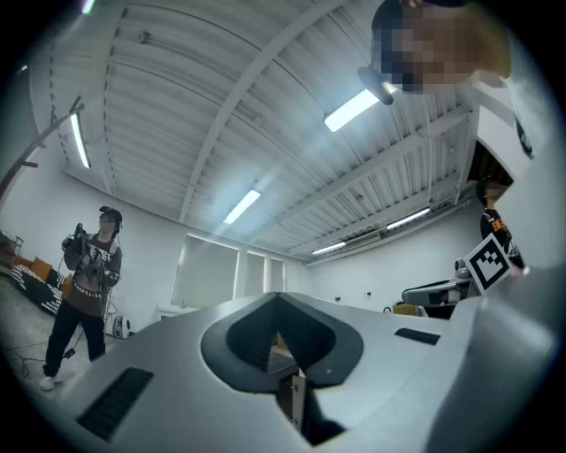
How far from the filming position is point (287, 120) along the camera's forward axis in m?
1.330

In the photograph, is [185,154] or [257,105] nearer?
[257,105]

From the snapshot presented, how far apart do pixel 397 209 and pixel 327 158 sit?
2346 mm

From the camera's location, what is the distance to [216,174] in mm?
1977

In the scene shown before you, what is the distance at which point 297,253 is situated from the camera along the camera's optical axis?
501.9cm

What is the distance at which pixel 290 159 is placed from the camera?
1.811 meters

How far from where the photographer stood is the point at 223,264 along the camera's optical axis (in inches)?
135.47

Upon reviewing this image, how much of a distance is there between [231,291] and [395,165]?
4651 millimetres

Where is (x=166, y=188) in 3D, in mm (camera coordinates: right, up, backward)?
(-2270, 722, -2110)

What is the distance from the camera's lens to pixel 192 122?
4.000ft

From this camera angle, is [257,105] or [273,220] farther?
[273,220]

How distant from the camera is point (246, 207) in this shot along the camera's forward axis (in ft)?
7.137

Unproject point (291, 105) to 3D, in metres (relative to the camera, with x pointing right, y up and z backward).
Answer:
(0.109, 1.322, -1.177)

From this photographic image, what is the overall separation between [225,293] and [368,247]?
14.900 feet

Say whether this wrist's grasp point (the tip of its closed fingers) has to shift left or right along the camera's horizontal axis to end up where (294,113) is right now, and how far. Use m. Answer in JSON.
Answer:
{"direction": "right", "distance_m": 0.135}

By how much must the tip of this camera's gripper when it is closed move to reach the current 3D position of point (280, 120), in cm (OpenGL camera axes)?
(-1.6, 128.1, -121.8)

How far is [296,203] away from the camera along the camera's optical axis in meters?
2.695

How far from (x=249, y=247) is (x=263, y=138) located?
336.4 cm

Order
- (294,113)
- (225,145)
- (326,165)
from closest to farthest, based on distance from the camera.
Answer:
(294,113), (225,145), (326,165)

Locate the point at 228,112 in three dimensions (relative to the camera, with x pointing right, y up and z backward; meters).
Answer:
(-0.576, 1.230, -1.142)

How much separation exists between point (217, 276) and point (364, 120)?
4.300 m

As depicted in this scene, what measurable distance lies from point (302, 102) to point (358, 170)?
131.5 cm

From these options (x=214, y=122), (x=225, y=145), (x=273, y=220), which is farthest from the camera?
(x=273, y=220)

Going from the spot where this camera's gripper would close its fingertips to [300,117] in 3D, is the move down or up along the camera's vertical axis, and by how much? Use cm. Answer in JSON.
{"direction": "up", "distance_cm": 131.2}

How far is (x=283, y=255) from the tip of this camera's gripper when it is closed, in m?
5.081

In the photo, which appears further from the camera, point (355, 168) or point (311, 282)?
point (311, 282)

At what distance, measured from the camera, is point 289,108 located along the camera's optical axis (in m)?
1.204
